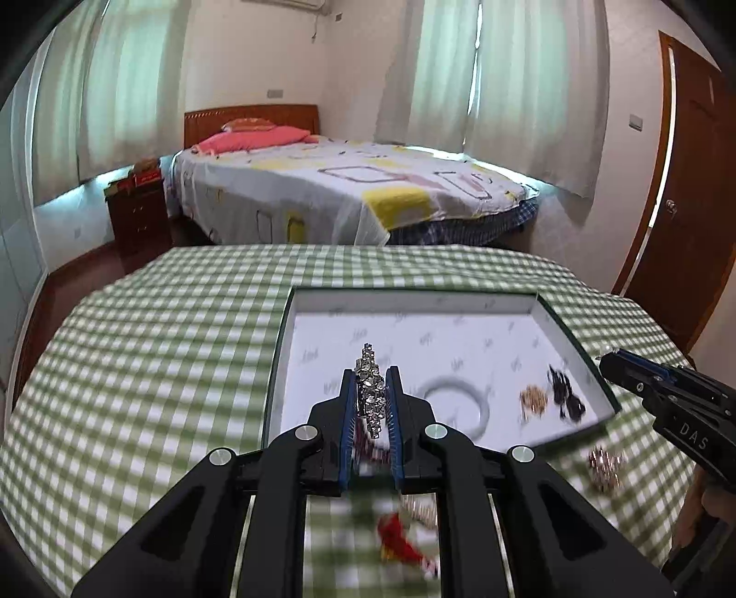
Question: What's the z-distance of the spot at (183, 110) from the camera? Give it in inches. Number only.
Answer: 54.1

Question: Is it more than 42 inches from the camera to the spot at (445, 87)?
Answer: yes

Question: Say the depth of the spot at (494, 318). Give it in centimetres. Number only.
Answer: 35.3

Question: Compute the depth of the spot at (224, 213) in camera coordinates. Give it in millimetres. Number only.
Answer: 1015

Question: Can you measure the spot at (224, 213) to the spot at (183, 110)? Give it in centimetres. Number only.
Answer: 141.7

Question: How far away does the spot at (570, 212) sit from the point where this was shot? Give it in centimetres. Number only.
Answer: 134.2

